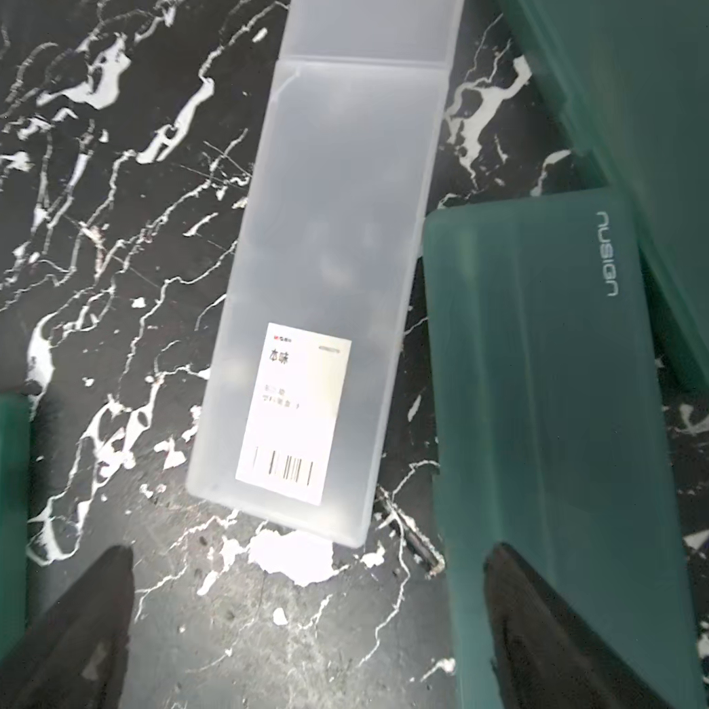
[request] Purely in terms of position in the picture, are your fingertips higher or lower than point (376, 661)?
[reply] higher
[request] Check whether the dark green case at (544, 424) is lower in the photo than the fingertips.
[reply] no
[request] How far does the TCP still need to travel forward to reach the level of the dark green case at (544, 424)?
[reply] 0.055 meters
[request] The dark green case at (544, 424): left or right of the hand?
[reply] right
